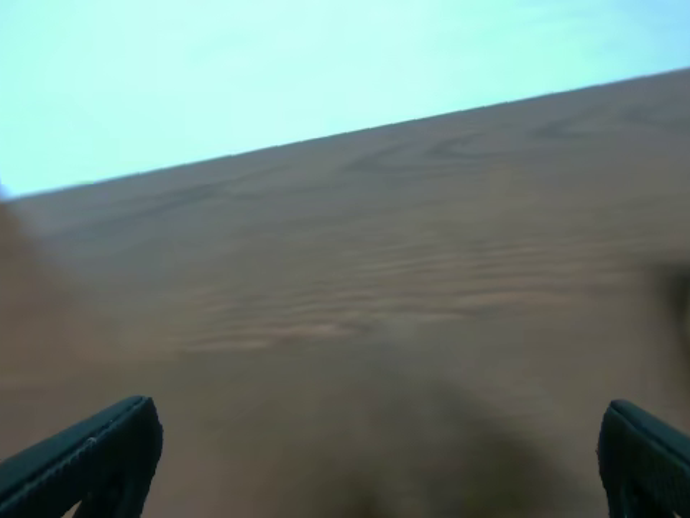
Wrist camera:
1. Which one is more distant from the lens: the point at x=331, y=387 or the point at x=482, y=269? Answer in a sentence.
Of the point at x=331, y=387 and the point at x=482, y=269, the more distant from the viewpoint is the point at x=482, y=269.
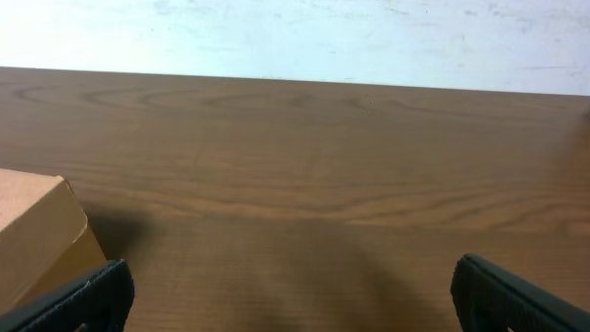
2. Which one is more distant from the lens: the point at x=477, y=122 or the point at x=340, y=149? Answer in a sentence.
Of the point at x=477, y=122 and the point at x=340, y=149, the more distant from the viewpoint is the point at x=477, y=122.
